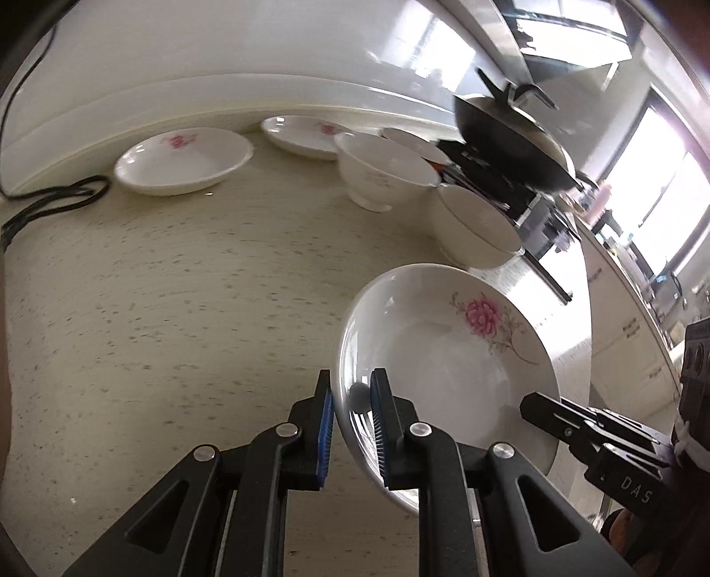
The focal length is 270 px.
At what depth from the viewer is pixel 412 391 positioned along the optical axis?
138 mm

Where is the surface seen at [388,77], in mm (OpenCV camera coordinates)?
(79, -467, 413)

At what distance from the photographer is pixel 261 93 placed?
28.9 cm

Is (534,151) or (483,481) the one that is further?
(534,151)

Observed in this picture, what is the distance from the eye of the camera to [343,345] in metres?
0.115

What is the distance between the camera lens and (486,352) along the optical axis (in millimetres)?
168

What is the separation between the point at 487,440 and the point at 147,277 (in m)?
0.245

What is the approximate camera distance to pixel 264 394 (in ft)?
0.453

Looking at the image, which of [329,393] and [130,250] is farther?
[130,250]

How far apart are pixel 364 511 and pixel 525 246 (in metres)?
0.434

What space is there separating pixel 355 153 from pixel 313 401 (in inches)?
10.20

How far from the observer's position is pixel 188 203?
0.201m

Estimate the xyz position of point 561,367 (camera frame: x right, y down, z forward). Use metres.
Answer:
(0.243, 0.072, 0.241)

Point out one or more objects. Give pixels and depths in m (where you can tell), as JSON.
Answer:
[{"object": "footed white bowl", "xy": [382, 171]}, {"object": "speckled beige stone countertop", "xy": [155, 311], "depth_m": 0.140}, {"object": "black wok", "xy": [510, 137], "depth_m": 0.306}]

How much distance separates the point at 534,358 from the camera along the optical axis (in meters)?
0.156

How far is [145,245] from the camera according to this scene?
16.3cm

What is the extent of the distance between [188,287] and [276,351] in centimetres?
7.4
